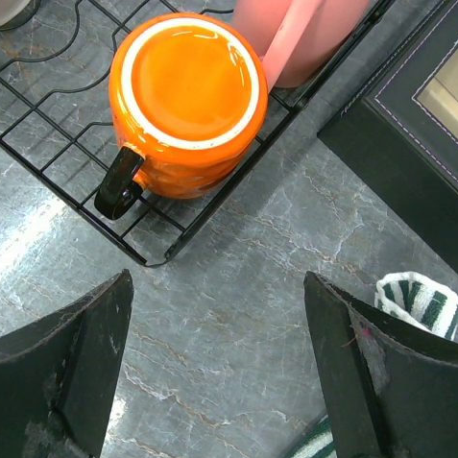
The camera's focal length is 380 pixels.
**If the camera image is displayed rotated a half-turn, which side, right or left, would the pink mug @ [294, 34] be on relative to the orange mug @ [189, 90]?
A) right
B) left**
B) left

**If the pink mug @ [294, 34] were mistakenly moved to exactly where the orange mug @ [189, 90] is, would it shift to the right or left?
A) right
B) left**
B) left

